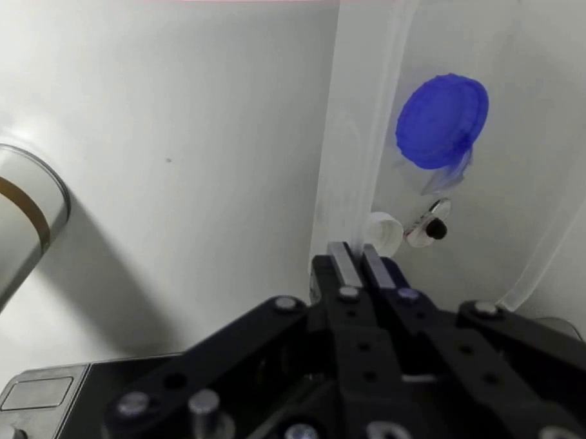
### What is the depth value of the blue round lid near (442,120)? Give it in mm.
223 millimetres

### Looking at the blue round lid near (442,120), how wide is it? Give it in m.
0.042 metres

